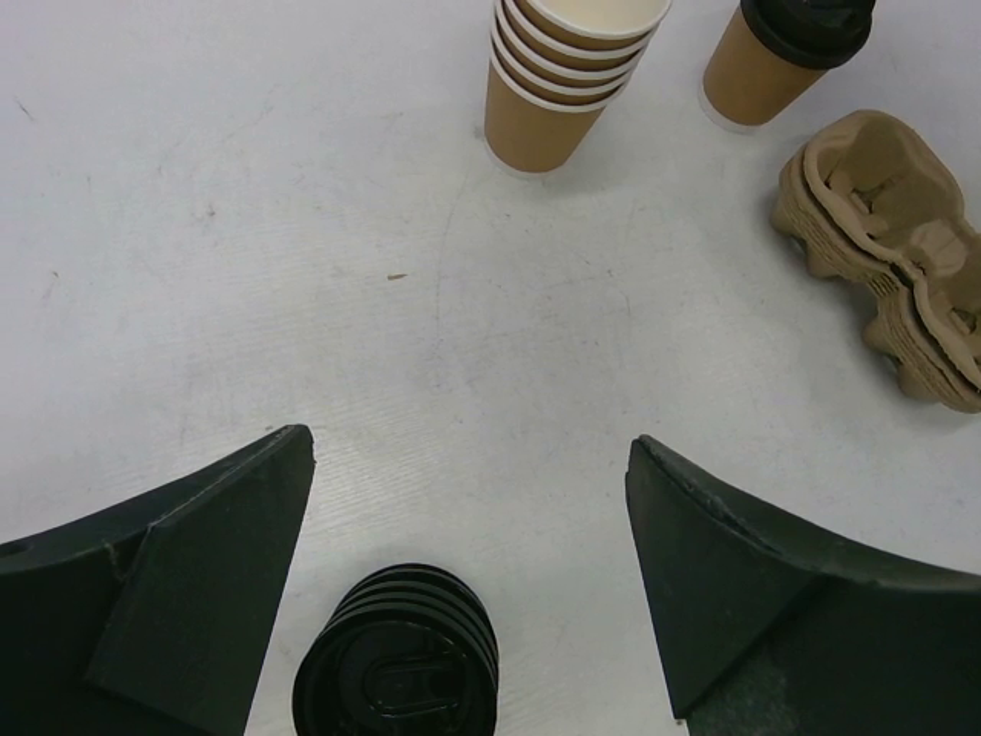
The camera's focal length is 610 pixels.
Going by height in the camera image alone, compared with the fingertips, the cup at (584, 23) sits higher.
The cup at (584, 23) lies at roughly 290 mm from the camera.
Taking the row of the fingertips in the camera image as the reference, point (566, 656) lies below it.
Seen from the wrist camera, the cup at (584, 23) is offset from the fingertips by 49 mm right.
